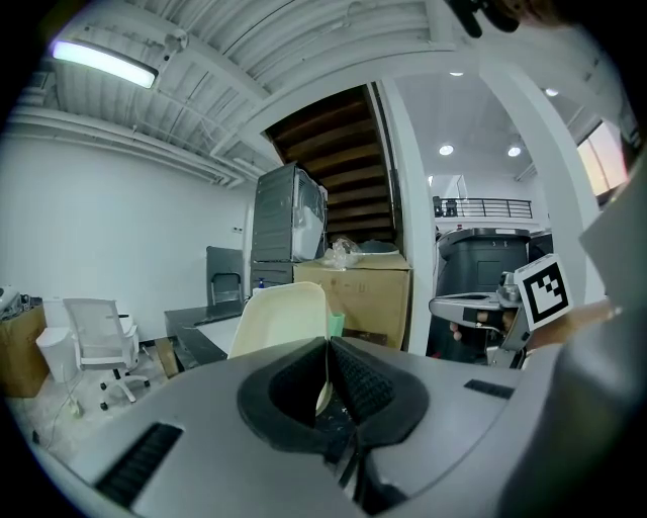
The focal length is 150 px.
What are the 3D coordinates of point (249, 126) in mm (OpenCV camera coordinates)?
(-842, -1473, 1264)

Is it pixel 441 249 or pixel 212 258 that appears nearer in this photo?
pixel 441 249

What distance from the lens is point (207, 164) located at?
161.6 centimetres

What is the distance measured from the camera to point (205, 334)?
0.468m

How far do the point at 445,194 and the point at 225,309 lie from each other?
292.54 inches

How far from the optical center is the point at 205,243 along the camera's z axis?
2.036 meters

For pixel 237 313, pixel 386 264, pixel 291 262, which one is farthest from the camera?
pixel 291 262

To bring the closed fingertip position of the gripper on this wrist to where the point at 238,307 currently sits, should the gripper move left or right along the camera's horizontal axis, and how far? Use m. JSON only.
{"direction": "left", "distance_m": 0.580}

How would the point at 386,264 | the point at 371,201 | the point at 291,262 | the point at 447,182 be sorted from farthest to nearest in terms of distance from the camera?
the point at 447,182 > the point at 371,201 > the point at 291,262 > the point at 386,264

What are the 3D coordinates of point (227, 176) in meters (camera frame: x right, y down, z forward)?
(-1.567, -1.345, 2.033)

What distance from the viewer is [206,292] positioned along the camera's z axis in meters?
1.958

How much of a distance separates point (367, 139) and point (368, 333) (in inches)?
71.61

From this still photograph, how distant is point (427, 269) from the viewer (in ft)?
2.155

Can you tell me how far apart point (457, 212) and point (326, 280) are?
6.594 m

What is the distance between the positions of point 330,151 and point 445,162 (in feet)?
16.786

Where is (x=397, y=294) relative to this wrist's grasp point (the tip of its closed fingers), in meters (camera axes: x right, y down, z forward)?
(0.256, 0.074, 0.411)

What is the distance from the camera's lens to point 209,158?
5.581 feet

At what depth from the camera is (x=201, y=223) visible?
1970 millimetres

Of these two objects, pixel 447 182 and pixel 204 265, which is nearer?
pixel 204 265

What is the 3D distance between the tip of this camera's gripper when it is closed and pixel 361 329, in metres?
0.563

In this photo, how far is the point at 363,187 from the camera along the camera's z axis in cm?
187.3

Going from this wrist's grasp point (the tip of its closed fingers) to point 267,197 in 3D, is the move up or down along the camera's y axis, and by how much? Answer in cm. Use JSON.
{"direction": "up", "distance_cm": 60.3}

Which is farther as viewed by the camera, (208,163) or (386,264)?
(208,163)

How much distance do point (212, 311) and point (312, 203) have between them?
112.8 centimetres

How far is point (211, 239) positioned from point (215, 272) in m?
0.561

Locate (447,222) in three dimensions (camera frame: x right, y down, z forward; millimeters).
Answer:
(4208, -1316, 4382)

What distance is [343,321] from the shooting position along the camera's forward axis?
521 millimetres
